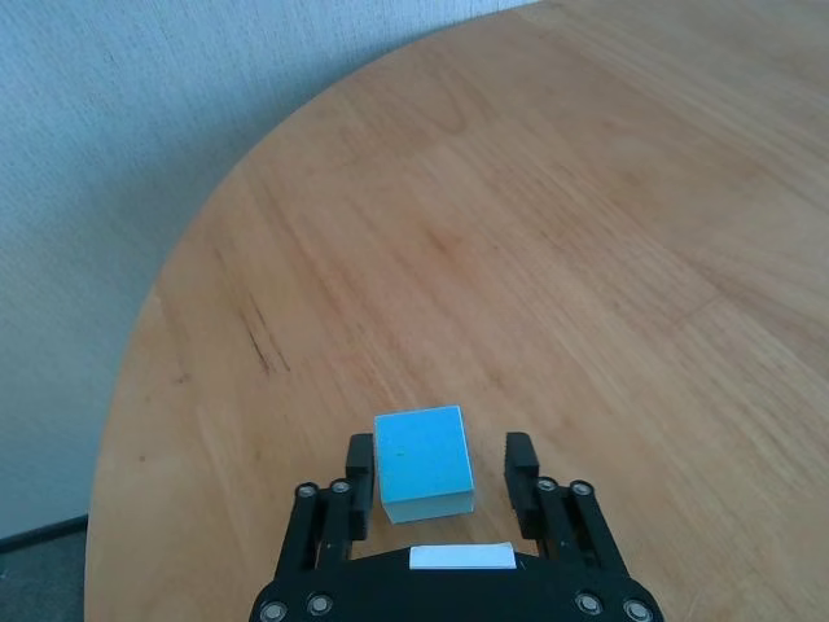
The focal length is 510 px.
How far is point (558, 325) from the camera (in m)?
0.23
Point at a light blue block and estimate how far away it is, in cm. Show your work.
Pixel: (424, 461)
Endpoints: (415, 409), (431, 518)
Size in the image = √((431 − 415)² + (518 − 409)²) = 110 px
True size ≈ 3.9 cm
Depth = focal length × true size / size in the image = 510 × 3.9 / 110 = 18.1 cm
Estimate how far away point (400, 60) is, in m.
0.36
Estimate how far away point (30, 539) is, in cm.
94.5
